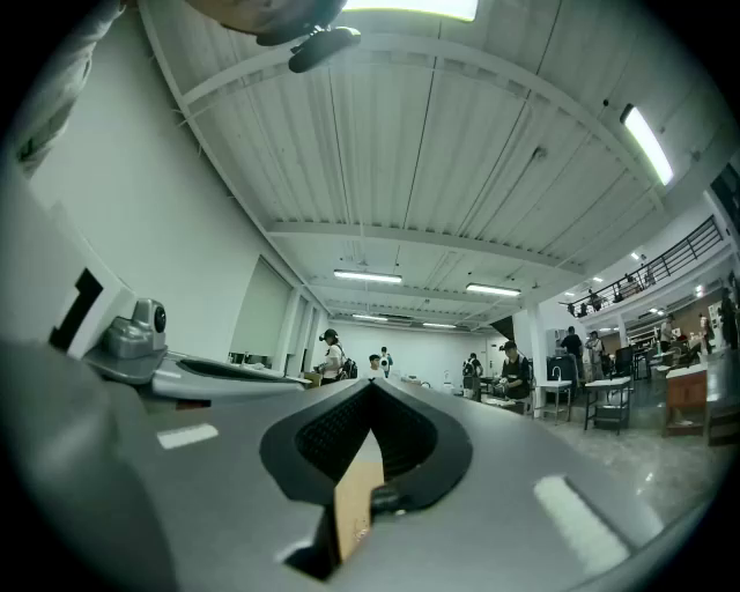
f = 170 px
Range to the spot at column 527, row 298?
~313.7 cm

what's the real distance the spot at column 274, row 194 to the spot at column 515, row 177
~248.4 cm

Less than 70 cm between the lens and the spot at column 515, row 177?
No

